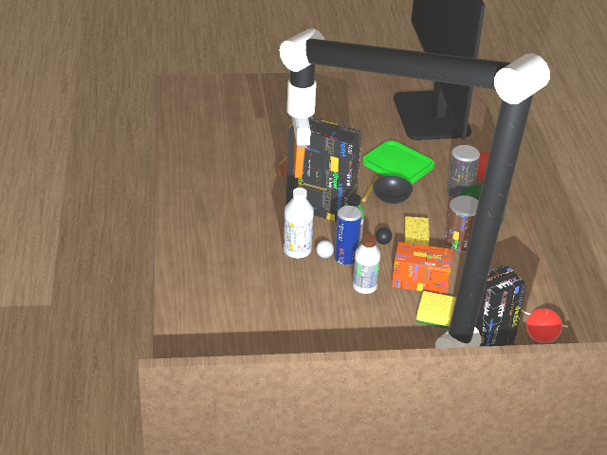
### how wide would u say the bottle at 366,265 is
5 centimetres.

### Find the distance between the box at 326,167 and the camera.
272 centimetres.

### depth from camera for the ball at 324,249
267 centimetres.

